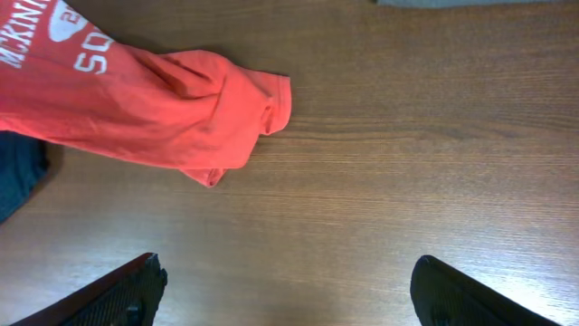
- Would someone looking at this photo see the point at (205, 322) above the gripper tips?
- No.
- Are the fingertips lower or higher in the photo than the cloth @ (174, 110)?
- In the photo, the fingertips appear lower than the cloth @ (174, 110).
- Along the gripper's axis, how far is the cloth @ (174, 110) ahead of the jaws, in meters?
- 0.316m along the approach axis.
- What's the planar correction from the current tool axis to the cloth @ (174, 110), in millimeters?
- Move the gripper 154mm left and 29mm down.
